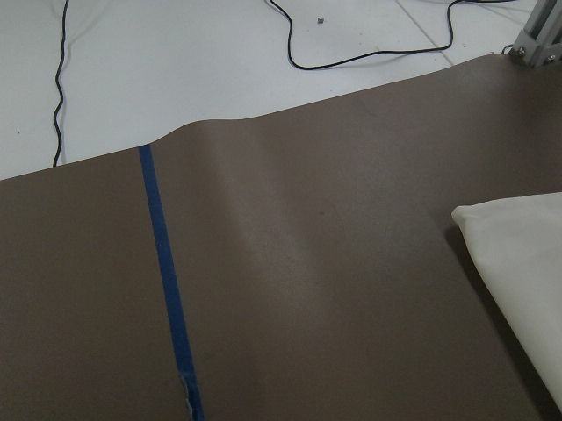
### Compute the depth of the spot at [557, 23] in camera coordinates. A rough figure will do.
0.35 m

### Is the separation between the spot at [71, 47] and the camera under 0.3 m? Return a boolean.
False

